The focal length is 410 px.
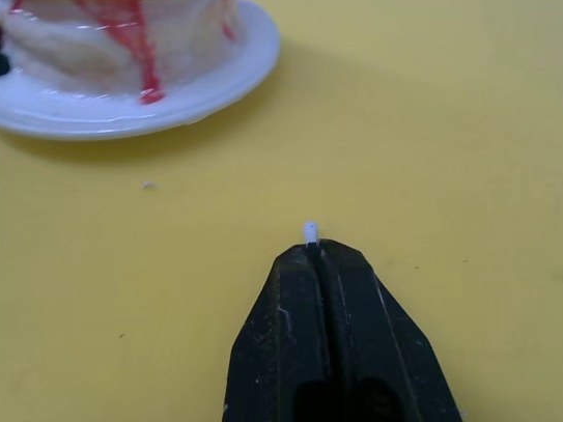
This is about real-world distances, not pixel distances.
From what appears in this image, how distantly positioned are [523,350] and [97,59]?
14.0 cm

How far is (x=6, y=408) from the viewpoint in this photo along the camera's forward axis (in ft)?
0.265

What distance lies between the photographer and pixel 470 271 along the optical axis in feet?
0.363

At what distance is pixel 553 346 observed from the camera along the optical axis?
9.7 centimetres

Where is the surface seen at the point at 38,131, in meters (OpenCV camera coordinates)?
(-0.073, -0.024, 0.122)

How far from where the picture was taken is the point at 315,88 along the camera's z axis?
172 millimetres

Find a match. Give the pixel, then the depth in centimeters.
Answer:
(310, 231), 11.1 centimeters

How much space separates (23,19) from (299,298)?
11.6cm

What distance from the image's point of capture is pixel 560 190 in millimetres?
137

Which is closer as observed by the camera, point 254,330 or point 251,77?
point 254,330

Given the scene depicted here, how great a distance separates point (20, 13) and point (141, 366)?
0.107 metres

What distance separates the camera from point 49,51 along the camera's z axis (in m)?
0.122

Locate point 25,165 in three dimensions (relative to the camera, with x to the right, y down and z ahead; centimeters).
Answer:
(-8.2, -1.5, 12.9)

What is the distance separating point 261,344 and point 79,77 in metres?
0.106

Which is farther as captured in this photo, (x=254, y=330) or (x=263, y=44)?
(x=263, y=44)

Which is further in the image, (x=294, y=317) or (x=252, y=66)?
(x=252, y=66)

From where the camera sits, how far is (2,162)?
129 millimetres

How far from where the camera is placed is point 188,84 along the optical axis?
0.135 metres
